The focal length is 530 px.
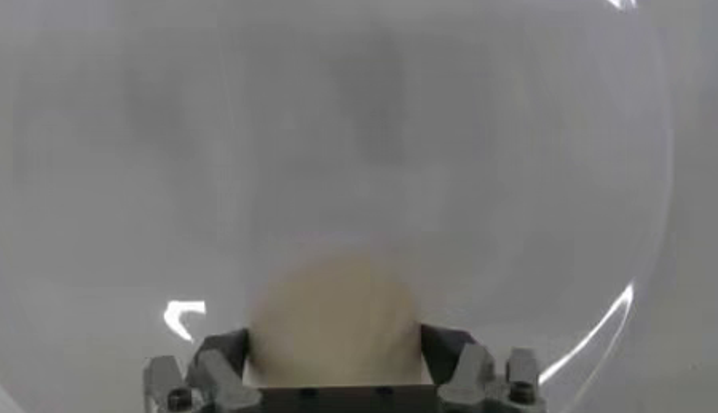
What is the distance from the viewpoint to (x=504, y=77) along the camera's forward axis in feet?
0.83

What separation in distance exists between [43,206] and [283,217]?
0.339 ft

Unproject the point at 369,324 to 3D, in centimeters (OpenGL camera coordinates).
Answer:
(0.4, -5.2, -22.8)

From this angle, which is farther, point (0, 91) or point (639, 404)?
point (639, 404)

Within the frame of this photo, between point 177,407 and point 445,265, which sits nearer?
point 177,407

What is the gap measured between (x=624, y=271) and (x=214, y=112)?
0.21 m

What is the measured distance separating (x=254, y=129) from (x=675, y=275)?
8.60 inches

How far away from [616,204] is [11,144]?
275mm

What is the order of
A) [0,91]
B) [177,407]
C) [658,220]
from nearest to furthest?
[177,407]
[0,91]
[658,220]

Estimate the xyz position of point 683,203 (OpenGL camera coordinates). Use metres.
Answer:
(0.161, 0.001, -0.272)

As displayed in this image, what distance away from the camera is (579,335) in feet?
0.85

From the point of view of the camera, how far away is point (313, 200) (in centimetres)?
23.9

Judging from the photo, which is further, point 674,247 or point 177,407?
point 674,247

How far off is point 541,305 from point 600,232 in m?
0.04

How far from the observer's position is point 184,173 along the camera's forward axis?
229mm

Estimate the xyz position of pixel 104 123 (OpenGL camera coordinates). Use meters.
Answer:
(-0.111, 0.036, -0.222)

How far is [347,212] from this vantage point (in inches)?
9.53

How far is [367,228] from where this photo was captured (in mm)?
243

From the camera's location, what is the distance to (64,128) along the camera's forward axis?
218 mm

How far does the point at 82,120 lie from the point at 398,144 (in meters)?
0.14

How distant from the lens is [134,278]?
0.740 feet

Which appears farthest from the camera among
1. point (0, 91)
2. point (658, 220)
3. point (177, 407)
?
point (658, 220)

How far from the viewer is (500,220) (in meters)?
0.25
